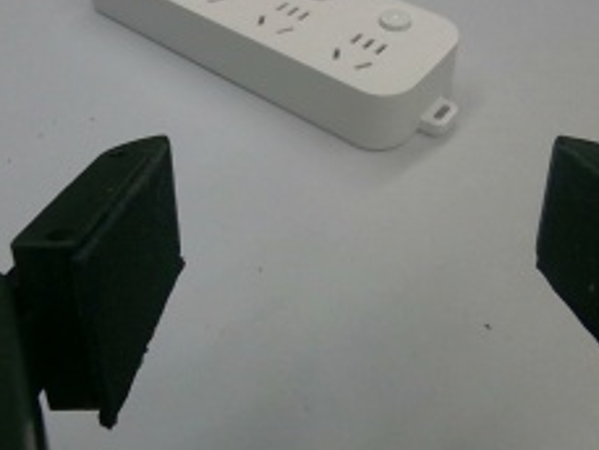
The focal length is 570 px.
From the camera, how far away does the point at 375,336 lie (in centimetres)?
19.5

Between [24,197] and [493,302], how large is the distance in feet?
0.620

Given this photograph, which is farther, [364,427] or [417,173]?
[417,173]

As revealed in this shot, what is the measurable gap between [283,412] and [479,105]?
0.557ft

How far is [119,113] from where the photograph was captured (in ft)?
0.876

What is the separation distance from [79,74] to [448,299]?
0.686ft

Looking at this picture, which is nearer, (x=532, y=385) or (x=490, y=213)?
(x=532, y=385)

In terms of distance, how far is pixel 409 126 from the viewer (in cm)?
24.5

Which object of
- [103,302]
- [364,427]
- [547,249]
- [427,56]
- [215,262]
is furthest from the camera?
[427,56]

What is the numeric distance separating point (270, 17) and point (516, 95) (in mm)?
124

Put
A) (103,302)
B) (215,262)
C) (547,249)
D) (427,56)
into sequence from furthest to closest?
(427,56) → (215,262) → (547,249) → (103,302)

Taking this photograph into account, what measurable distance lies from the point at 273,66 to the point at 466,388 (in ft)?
0.508

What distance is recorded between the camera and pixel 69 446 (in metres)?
0.176

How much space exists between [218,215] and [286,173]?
35 mm

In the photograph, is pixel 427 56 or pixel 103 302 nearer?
pixel 103 302

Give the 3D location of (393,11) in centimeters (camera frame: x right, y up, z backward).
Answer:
(4.4, 9.9, -25.7)

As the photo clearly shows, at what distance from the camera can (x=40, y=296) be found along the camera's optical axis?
0.076m

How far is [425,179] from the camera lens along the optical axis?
0.238 meters

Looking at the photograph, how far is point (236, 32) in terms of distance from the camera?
0.826 feet

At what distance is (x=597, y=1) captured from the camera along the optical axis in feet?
1.053

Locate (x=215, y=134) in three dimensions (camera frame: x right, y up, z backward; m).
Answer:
(-0.038, 0.041, -0.257)

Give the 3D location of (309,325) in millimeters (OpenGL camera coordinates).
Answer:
(4, -35, -198)

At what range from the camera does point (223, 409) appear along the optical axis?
181 millimetres
